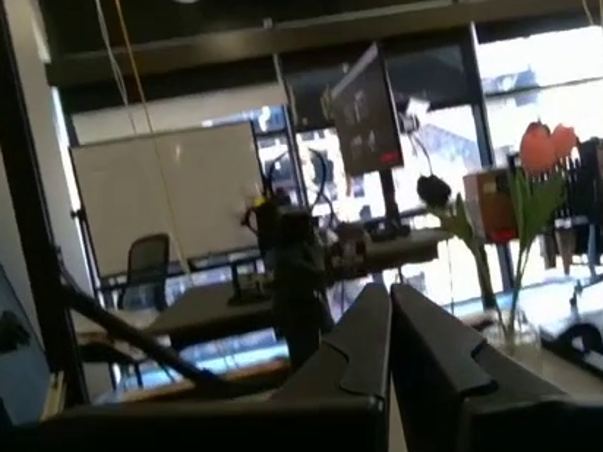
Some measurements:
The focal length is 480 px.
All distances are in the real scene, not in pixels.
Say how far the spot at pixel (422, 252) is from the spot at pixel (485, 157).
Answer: Roughly 2.689 metres.
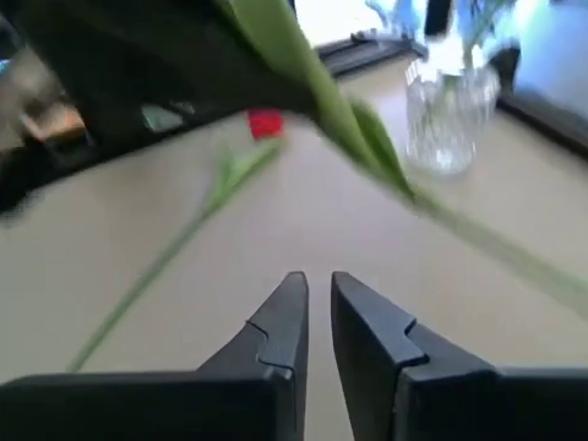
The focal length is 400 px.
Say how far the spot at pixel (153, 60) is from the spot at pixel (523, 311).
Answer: Roughly 0.267 metres.
